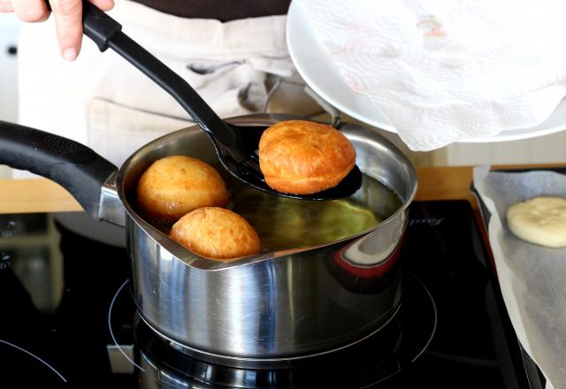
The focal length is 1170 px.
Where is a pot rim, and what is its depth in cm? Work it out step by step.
Pixel: (256, 257)
Opposite edges: (126, 212), (416, 188)
Size in pixels = sqrt((416 - 126)**2 + (212 - 188)**2) = 291 px
Real size ~ 17.6 cm
Depth = focal length * real size / size in pixels = 1170 * 17.6 / 291 = 70.8 cm
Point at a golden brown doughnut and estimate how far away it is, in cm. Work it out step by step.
Pixel: (304, 156)
Opposite edges: (259, 156), (355, 158)
Size in pixels = sqrt((355 - 259)**2 + (158 - 156)**2) = 96 px
Real size ~ 6.4 cm
Depth = focal length * real size / size in pixels = 1170 * 6.4 / 96 = 78.0 cm
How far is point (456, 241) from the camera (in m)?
0.91
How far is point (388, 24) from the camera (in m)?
1.01
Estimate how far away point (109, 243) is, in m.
0.91
